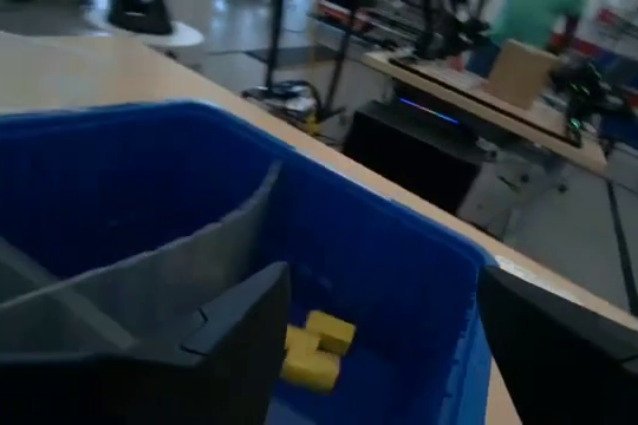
The horizontal offset in the image from the tool tip to the small yellow block at (334,331) is 25 millimetres to the left.
My fingers reach the yellow brick at (311,370) once I move 49 millimetres to the left, 239 millimetres down and 224 millimetres forward.
In the tool frame, the up-or-down offset from the tool line to the small yellow block at (334,331) is 226 millimetres down.
